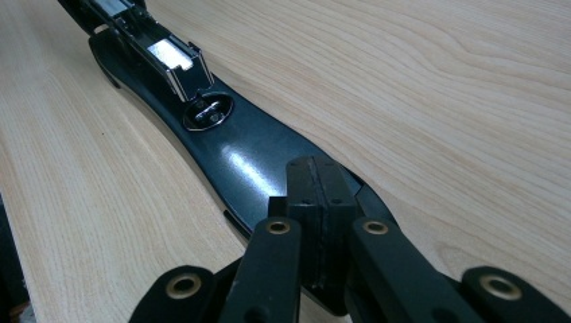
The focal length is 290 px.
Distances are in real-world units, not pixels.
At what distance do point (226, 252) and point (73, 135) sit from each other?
0.128m

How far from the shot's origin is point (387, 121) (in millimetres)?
153

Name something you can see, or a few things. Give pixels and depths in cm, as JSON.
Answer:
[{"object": "shiny metal magazine", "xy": [167, 57], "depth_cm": 13.2}]

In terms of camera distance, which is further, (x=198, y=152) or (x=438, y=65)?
(x=438, y=65)

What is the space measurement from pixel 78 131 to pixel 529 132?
0.246m

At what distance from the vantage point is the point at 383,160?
0.139 metres

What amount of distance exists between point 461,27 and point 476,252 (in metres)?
0.153

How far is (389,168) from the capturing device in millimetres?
136

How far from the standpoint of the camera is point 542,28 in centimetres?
18.0

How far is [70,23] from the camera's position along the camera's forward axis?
0.262 m

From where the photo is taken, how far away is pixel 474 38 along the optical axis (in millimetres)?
183

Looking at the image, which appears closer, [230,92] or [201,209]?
[201,209]

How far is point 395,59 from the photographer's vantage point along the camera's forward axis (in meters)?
0.180

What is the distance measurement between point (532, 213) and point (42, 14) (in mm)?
406

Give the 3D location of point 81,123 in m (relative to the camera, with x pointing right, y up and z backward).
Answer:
(-0.127, 0.024, -0.181)

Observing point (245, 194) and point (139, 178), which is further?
point (139, 178)

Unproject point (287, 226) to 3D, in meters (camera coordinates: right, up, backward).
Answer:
(0.001, -0.014, -0.062)

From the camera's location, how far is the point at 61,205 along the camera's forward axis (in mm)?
147
